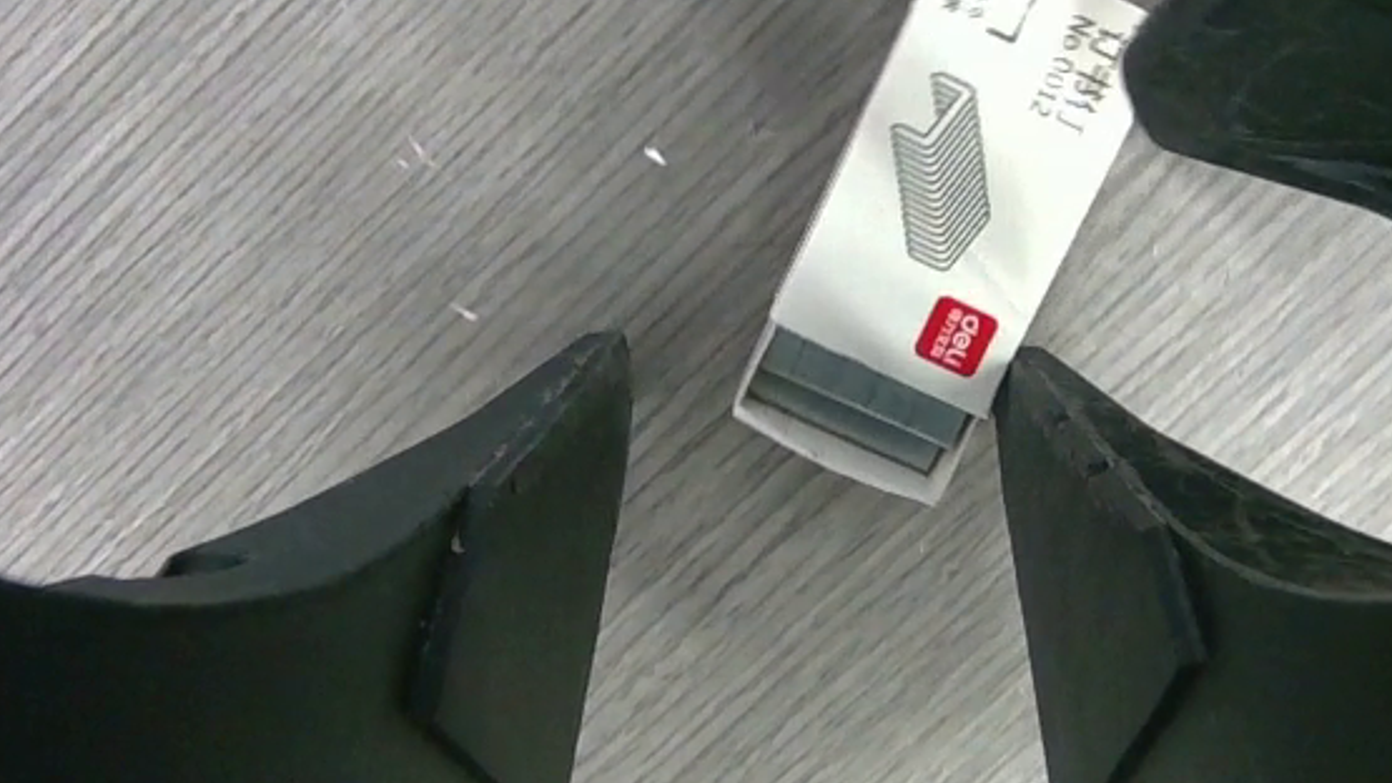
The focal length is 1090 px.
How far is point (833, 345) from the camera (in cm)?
13.7
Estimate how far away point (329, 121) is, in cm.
14.8
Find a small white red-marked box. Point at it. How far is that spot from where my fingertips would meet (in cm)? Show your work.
Where the fingertips would meet: at (804, 369), depth: about 14.9 cm
Small white red-marked box: at (994, 126), depth: about 13.3 cm
Forward = object depth - fingertip depth = 13.3 - 14.9 = -1.6 cm
Right of the fingertips: about 2.4 cm
Down from the fingertips: about -3.2 cm
Straight-line distance = sqrt(forward^2 + right^2 + down^2) = sqrt((-1.6)^2 + 2.4^2 + (-3.2)^2) = 4.3 cm
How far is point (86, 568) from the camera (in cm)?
15.5
